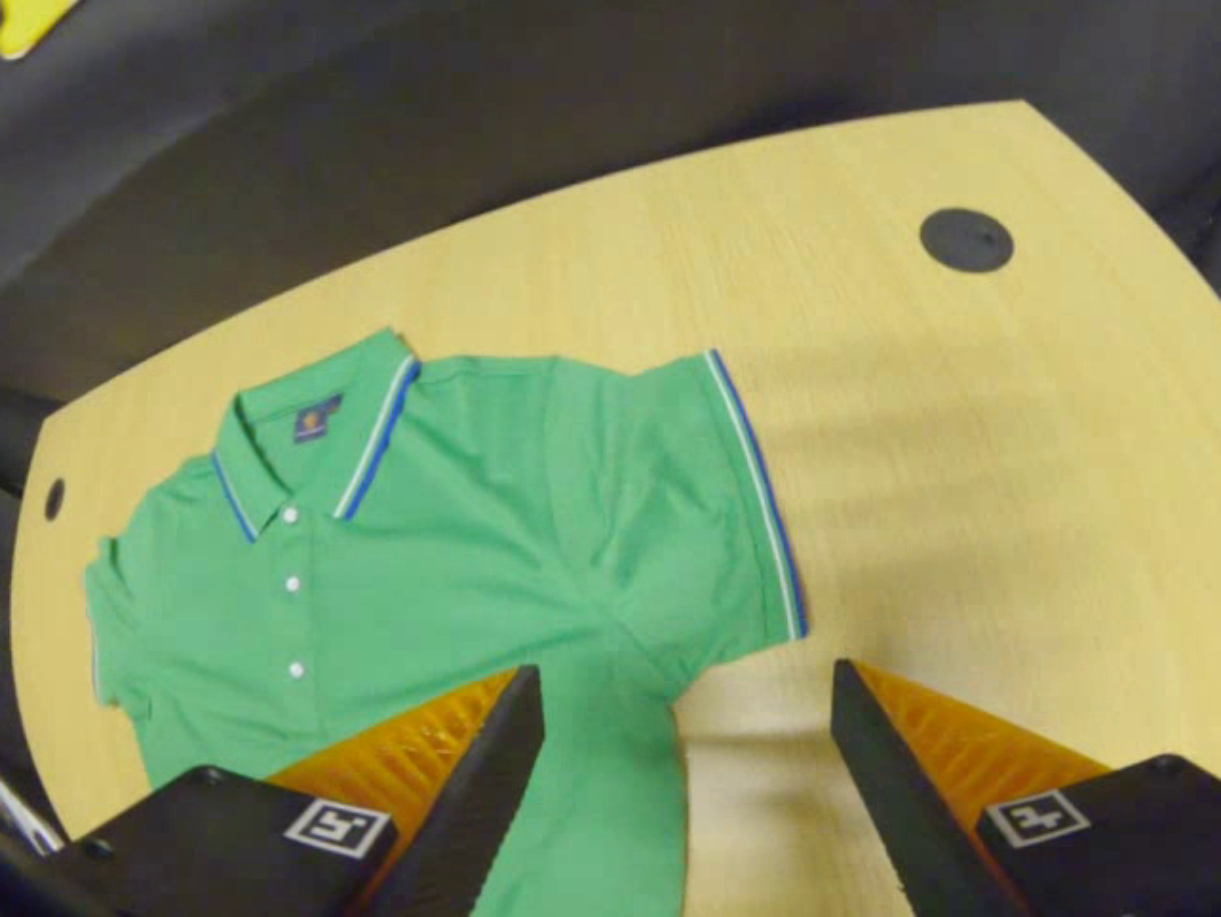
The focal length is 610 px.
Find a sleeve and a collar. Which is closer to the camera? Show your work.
Sleeve: pixel (668, 518), depth ~ 26.1 cm
Collar: pixel (364, 375), depth ~ 34.2 cm
Depths: 26.1 < 34.2
Closer: sleeve
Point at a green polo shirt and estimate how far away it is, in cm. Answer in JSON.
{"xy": [457, 518], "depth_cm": 27.6}
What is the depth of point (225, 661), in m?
0.258
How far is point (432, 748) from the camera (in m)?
0.096
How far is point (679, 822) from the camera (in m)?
0.186
